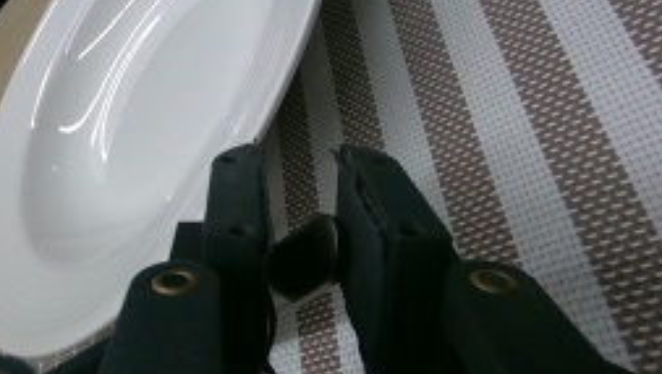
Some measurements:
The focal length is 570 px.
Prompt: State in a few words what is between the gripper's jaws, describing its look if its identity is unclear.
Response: A dark object with a rounded end

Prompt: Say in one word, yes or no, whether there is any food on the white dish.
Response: No

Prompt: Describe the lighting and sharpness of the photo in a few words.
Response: Dim lighting, somewhat blurry and grainy

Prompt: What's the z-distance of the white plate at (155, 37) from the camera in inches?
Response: about 9.7 in

